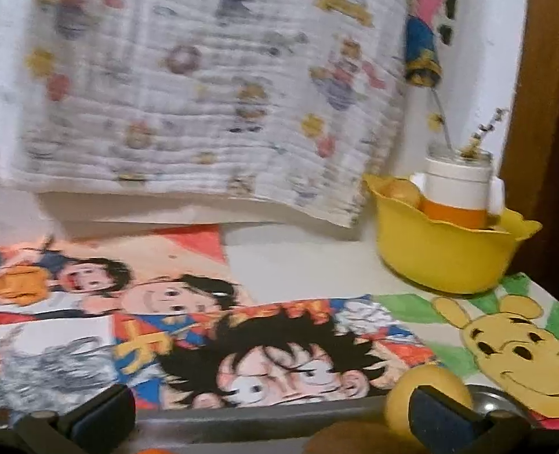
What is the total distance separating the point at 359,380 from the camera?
0.318 meters

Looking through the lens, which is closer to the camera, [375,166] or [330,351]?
[330,351]

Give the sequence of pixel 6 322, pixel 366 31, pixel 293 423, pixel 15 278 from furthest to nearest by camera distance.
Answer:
pixel 366 31 → pixel 15 278 → pixel 6 322 → pixel 293 423

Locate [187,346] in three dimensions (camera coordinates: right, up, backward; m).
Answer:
(-0.074, -0.095, -0.331)

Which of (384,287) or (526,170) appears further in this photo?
(526,170)

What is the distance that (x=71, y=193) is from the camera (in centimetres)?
41.3

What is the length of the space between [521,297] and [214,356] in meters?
0.390

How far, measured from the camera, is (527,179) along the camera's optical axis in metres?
0.518

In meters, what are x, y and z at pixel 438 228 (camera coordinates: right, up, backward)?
(0.162, 0.001, -0.421)

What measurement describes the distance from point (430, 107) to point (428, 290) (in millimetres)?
259

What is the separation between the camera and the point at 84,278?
407 millimetres

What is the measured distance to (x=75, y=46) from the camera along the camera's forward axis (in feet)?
1.147

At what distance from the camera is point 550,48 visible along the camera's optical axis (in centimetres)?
45.8

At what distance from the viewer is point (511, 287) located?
49.7 centimetres

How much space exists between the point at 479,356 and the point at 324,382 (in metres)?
0.164

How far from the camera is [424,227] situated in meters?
0.432

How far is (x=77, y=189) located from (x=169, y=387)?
0.224 m

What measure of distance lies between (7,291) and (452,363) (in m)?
0.423

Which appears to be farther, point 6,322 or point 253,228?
point 253,228

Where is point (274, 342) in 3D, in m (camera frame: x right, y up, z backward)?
(-0.004, -0.096, -0.348)

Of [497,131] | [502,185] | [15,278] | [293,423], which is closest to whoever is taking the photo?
[293,423]

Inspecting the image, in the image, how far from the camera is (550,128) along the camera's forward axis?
0.478 metres

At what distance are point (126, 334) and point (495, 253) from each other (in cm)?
37.8
